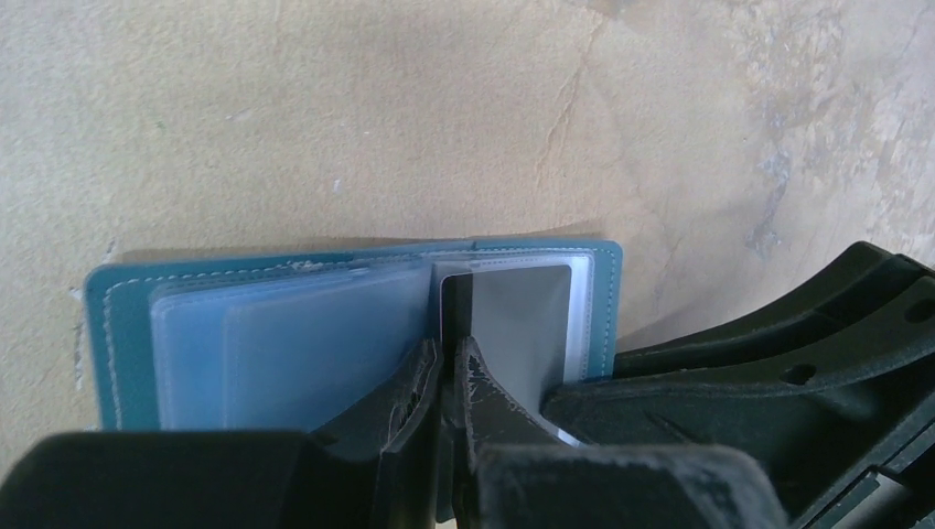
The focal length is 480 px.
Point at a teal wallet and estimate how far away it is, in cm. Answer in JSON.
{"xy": [245, 342], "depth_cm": 12.5}
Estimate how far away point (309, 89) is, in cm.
12.0
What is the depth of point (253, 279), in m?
0.122
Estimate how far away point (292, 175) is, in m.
0.123
